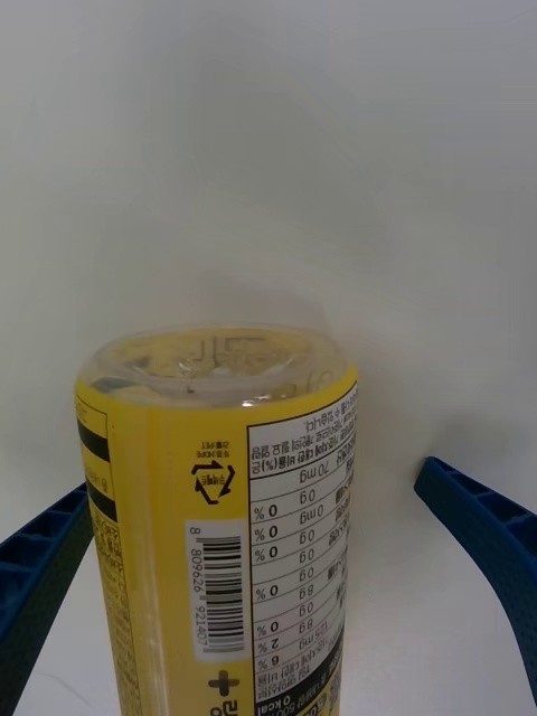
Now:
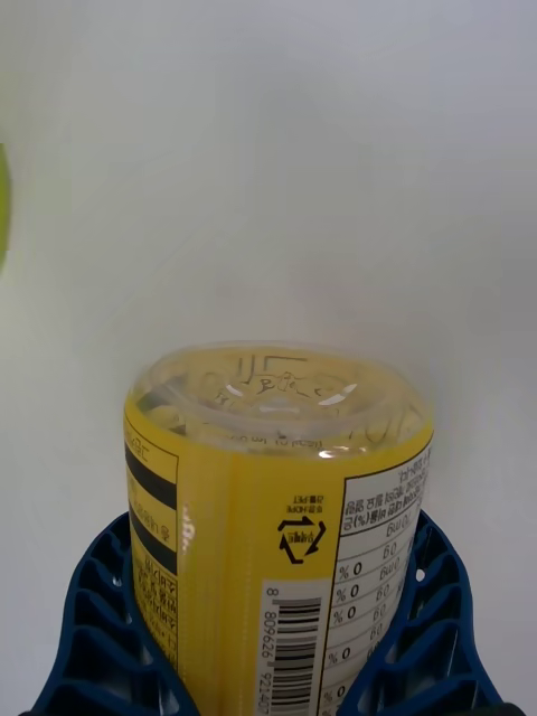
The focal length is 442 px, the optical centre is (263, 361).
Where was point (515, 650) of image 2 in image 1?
[457, 610]
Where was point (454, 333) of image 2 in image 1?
[245, 290]
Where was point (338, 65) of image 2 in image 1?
out of view
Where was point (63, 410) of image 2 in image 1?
out of view
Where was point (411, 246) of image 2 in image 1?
[155, 207]
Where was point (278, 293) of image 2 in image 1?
[48, 316]
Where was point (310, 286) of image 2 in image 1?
[76, 296]
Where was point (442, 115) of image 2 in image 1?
[119, 34]
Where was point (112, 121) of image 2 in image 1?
out of view
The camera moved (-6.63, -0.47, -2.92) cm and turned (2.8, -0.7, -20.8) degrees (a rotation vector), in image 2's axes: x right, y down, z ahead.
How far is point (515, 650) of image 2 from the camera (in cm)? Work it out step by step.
Match in image 1: (457, 610)
Lens distortion: too large to triangulate
Depth by eye ≈ 16.9 cm
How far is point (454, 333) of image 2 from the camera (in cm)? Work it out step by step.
Match in image 1: (245, 290)
Lens distortion: small
Corrected for the turn = (245, 290) rotated by (-2.8, 0.7, 20.8) degrees = (273, 311)
Disparity in x = 273 − 454 = -181 px
Pixels from centre = 273 − 263 = 10 px
Depth = (focal length × move right − pixels from centre × move ahead) / disparity = (442 × (-6.63) − 10 × (-2.92)) / (-181) = (-2930.46 − (-29.2)) / (-181) = -2901.26 / (-181) = 16.0 cm
